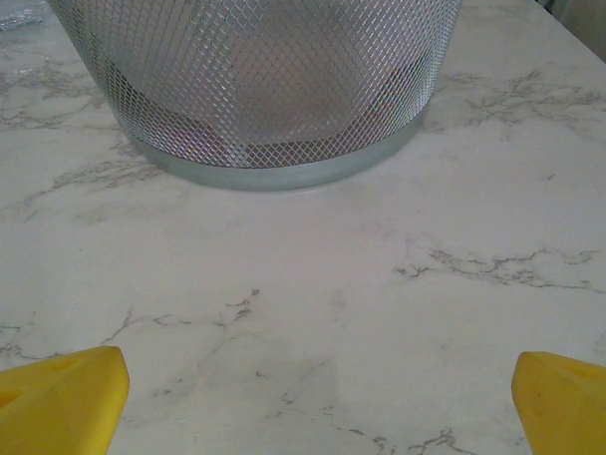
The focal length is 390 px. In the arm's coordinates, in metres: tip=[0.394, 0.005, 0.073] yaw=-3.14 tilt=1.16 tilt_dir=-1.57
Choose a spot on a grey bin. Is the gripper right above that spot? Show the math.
Grey bin: pixel (244, 81)
Going straight down, the gripper lands at: (323, 434)
Error right in the picture ≈ -0.030 m
Error up in the picture ≈ 0.105 m
Picture right, in the arm's axes = (cos(yaw), sin(yaw)) = (cos(-3.14), sin(-3.14)) = (-1.000, -0.002)
Picture up, in the arm's axes = (-sin(yaw), cos(yaw)) = (0.002, -1.000)
Move = error right × picture right + error up × picture up = -0.030 × (-1.000, -0.002) + 0.105 × (0.002, -1.000) = (0.030, -0.105) m
New position = tip + move = (0.394, 0.005) + (0.030, -0.105) = (0.424, -0.100) m
Length of the move = √(0.030² + (-0.105)²) = 0.109 m
Lined up (within 0.02 m)? 0.109 ≥ 0.02, so no
